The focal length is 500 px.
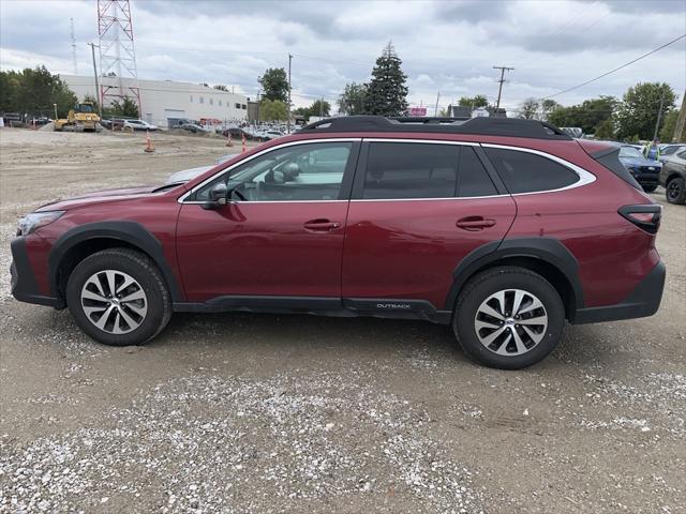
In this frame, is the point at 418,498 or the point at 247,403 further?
the point at 247,403

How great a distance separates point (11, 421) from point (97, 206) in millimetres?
1624

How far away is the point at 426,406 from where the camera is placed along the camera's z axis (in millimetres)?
3240

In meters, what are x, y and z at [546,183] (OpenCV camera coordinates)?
(1.44, -0.52, 3.56)

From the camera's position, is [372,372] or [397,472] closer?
[397,472]

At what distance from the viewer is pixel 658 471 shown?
2.69m

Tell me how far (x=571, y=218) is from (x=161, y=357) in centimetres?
315

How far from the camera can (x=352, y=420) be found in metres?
3.07

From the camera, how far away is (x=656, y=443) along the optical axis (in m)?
2.94

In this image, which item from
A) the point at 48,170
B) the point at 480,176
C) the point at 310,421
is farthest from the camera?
the point at 48,170

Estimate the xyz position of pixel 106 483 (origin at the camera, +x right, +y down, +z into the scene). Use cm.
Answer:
(-118, 113, 251)

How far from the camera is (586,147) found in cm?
369

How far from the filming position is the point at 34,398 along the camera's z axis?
3219mm

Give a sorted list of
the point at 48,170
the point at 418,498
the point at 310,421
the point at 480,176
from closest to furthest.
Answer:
1. the point at 418,498
2. the point at 310,421
3. the point at 480,176
4. the point at 48,170

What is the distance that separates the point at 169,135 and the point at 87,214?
5190 cm

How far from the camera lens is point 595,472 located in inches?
105

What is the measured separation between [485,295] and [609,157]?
53.5 inches

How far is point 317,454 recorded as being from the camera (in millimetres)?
2760

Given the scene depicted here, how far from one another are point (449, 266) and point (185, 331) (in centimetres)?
229

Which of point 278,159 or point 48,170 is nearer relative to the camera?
point 278,159

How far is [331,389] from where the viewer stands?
3.41m

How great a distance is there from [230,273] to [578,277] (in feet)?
8.14

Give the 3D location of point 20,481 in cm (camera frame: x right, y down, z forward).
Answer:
(-160, 112, 249)
